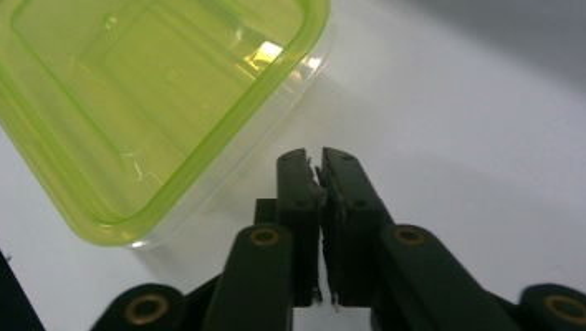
How far does the camera sit from the yellow-green lid at pixel x=139, y=85? Round it.
About 18 centimetres.

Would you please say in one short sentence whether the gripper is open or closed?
The gripper is closed.

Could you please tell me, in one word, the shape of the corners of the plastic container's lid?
Rounded

Any idea how far the yellow-green lid at pixel x=139, y=85 is from pixel x=351, y=131? Round it.
About 11 centimetres.

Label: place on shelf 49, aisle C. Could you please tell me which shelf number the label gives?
Shelf 49

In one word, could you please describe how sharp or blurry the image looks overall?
Blurry

